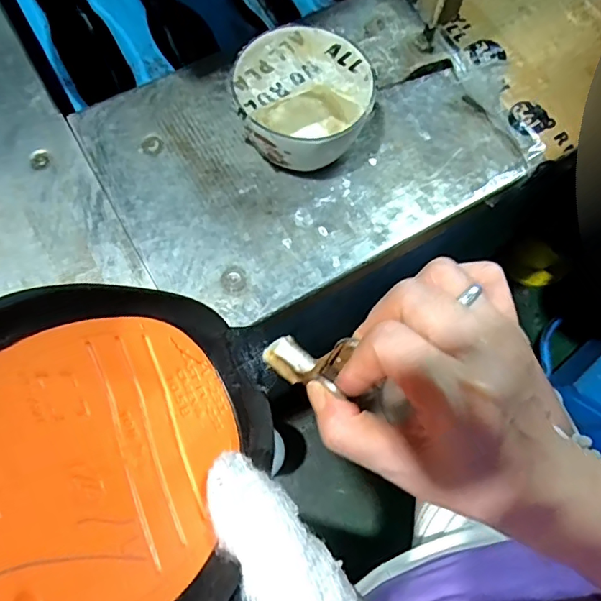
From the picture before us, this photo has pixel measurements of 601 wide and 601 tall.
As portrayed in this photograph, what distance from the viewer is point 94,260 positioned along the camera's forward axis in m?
0.39

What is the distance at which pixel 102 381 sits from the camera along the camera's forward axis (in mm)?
178

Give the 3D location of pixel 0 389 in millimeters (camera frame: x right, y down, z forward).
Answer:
(-80, 24, 136)

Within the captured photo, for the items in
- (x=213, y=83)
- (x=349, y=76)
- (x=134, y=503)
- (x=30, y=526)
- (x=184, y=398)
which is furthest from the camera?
(x=213, y=83)

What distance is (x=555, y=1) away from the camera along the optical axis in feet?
1.64

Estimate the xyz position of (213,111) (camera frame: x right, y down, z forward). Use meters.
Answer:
(-0.076, -0.165, 0.446)

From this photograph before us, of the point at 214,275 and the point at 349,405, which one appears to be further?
the point at 214,275

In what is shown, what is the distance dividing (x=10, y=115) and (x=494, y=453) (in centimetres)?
45.9

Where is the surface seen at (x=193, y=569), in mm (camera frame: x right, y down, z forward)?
(-34, 85, 161)

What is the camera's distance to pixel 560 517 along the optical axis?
21.5cm

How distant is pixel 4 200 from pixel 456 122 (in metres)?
0.39

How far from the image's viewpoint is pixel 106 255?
1.298ft

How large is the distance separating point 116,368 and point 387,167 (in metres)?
0.32

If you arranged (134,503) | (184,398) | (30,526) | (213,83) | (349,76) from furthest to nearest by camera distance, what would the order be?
(213,83), (349,76), (184,398), (134,503), (30,526)

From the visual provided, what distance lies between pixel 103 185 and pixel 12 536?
349 millimetres

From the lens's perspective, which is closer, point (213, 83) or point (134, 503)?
point (134, 503)

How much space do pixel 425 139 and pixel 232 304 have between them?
0.735 ft

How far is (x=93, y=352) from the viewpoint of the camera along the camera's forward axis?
0.596 ft

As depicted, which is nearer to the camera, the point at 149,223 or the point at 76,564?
the point at 76,564

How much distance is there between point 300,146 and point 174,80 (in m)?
0.17

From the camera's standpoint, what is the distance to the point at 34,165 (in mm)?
422

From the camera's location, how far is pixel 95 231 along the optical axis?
403 mm

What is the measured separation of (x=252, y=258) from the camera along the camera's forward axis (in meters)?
0.40
